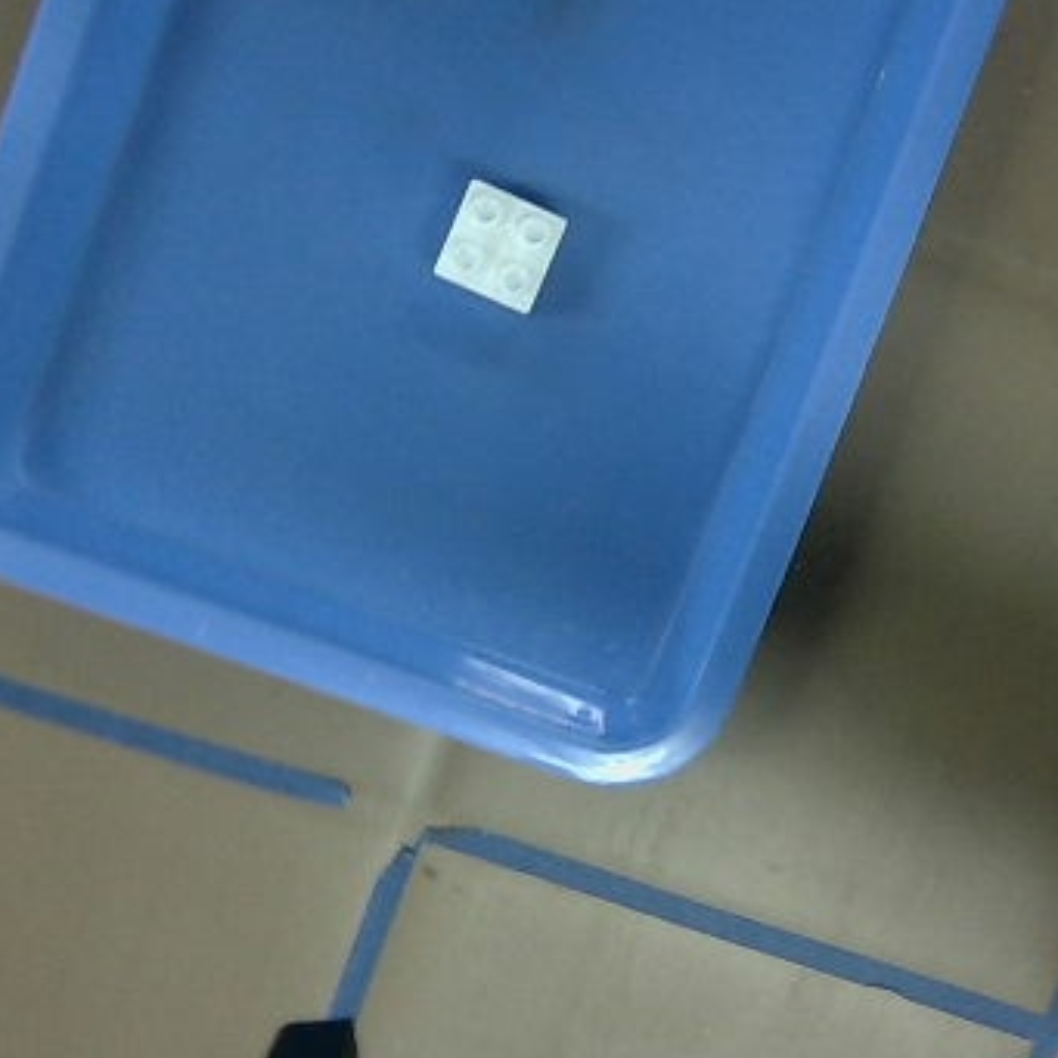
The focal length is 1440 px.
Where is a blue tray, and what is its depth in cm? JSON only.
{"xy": [681, 7], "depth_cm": 44.4}
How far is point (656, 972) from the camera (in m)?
0.485
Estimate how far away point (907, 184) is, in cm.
42.7
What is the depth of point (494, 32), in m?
0.441
